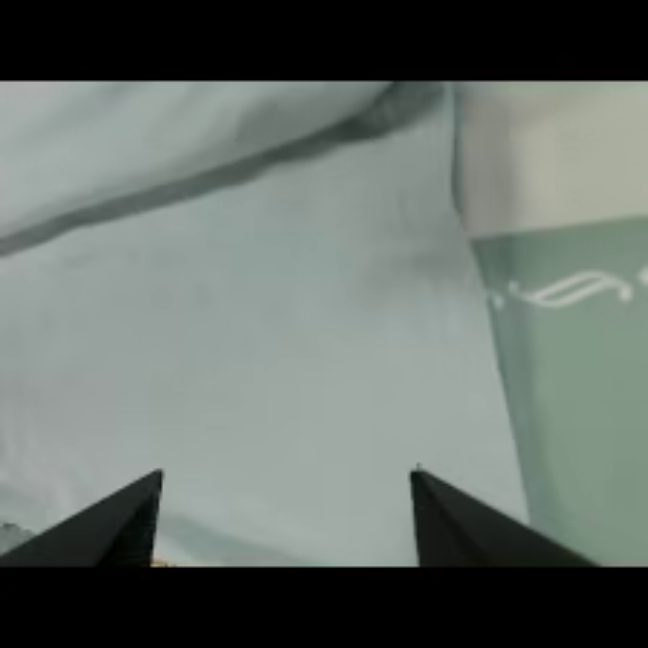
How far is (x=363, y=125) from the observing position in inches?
8.69

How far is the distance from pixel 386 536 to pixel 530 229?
13.7 cm

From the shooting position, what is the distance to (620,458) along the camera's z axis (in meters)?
0.207

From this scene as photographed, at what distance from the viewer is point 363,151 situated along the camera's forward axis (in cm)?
22.4

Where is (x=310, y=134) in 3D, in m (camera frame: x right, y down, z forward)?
(0.010, -0.079, 0.233)

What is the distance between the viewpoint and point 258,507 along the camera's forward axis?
0.313 metres

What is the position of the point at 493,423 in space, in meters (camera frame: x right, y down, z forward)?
(0.073, 0.022, 0.228)

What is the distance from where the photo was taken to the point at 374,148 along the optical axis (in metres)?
0.221

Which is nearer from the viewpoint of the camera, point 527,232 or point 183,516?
point 527,232

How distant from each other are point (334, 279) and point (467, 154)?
0.066 meters

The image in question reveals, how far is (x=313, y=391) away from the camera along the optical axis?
0.887 feet

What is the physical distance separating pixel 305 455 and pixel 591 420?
0.118 meters

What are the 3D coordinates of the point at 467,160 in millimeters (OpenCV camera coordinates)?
(57, -62, 205)

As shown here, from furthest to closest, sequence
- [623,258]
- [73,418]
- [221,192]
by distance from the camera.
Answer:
[73,418] > [221,192] > [623,258]

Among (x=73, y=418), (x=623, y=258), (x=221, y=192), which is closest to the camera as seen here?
(x=623, y=258)

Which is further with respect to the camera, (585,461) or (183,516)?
(183,516)

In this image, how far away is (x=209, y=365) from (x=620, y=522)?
174mm

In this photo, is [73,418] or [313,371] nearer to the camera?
[313,371]

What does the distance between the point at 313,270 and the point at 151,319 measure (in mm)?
99

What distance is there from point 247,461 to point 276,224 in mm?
114

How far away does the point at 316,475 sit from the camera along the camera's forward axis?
0.934 ft

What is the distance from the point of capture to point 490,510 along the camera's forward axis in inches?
6.42

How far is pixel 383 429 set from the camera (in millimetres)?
256
